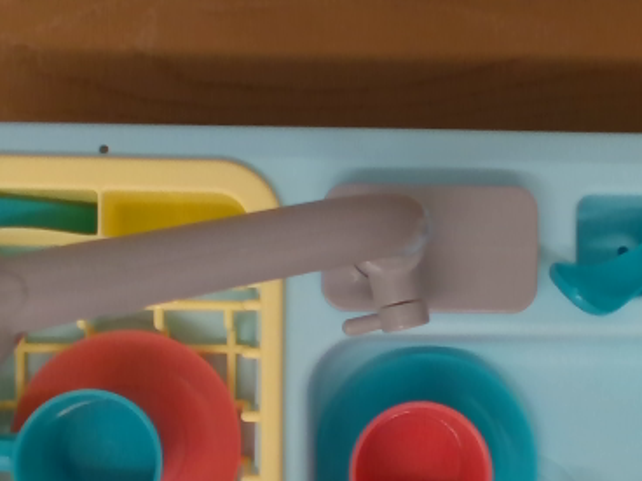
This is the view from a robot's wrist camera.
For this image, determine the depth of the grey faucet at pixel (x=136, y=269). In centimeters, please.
The grey faucet at pixel (x=136, y=269) has a depth from the camera of 24.7 cm.
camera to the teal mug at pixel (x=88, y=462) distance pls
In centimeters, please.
In camera coordinates, the teal mug at pixel (x=88, y=462) has a depth of 46.2 cm.
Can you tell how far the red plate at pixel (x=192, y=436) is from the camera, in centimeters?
The red plate at pixel (x=192, y=436) has a depth from the camera of 45.4 cm.
